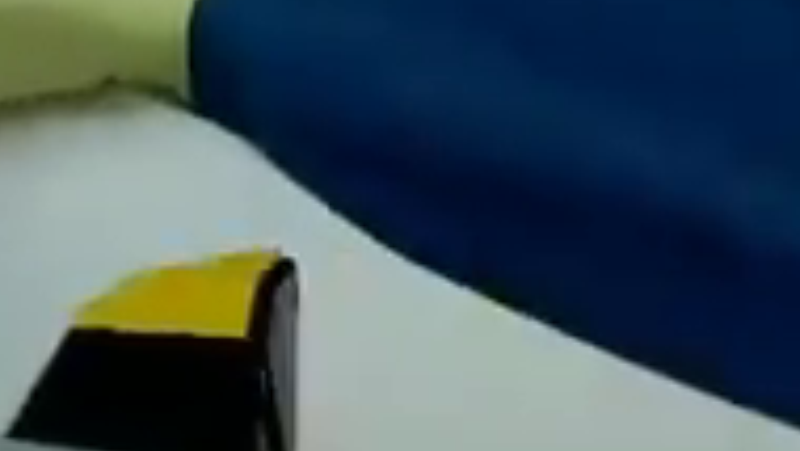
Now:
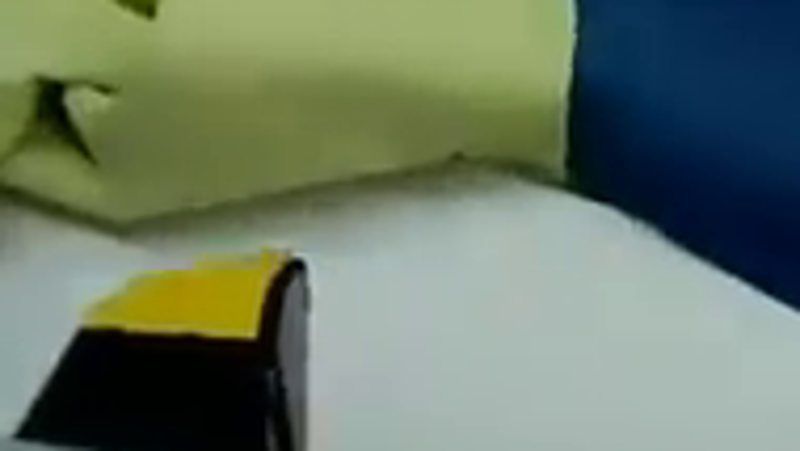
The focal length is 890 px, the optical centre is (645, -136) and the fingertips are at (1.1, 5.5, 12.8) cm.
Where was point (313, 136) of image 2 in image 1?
[3, 60]
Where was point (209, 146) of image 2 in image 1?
out of view
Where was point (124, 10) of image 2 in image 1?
out of view
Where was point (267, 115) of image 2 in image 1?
out of view
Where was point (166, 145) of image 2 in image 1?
out of view
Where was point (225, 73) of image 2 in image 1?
out of view
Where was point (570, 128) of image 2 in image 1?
[191, 56]
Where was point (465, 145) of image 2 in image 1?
[116, 69]
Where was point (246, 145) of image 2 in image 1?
out of view
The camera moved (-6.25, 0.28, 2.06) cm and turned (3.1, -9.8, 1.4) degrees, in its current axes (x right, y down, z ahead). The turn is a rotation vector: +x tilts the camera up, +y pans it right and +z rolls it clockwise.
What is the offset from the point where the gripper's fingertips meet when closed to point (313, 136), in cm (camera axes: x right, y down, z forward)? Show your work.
In image 1: (3, 60)
Lens distortion: too large to triangulate
Estimated depth ≈ 20.1 cm
Right of the camera ≈ -8.2 cm
Down from the camera ≈ 6.7 cm
From the fingertips = (right, down, depth) - fingertips = (-8.2, 6.7, 20.1) - (1.1, 5.5, 12.8) = (-9.3, 1.2, 7.3) cm
Between the fingers? no
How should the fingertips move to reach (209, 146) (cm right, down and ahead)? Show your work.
In image 1: out of view, so can't triangulate
Estimated depth ≈ 19.6 cm
Right of the camera ≈ -10.9 cm
Down from the camera ≈ 7.1 cm
From the fingertips = (right, down, depth) - fingertips = (-10.9, 7.1, 19.6) - (1.1, 5.5, 12.8) = (-12.0, 1.6, 6.8) cm
Between the fingers? no
